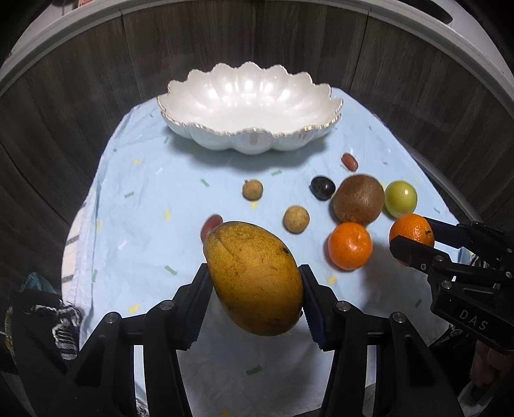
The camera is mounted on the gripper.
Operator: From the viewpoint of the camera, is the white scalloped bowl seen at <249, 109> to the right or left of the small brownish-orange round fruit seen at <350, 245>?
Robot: left
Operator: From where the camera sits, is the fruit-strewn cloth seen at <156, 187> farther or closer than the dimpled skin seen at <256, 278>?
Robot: farther
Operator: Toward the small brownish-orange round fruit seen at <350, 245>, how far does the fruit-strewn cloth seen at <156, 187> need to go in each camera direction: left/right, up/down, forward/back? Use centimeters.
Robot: right 20.6 cm / down 6.2 cm / back 6.5 cm
